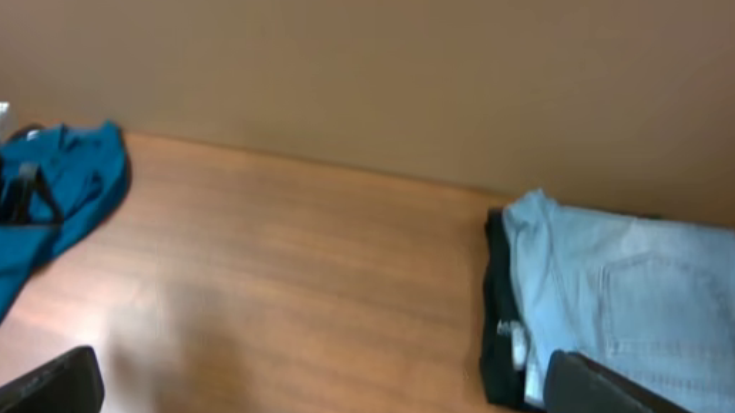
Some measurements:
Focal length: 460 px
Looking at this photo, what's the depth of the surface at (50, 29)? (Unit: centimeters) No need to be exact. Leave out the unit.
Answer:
66
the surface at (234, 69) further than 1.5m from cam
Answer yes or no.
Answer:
No
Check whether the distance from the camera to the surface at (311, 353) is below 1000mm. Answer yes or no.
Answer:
Yes
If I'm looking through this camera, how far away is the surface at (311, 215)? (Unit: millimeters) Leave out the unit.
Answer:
699
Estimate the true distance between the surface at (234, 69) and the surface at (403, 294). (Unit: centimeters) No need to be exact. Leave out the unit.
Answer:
39
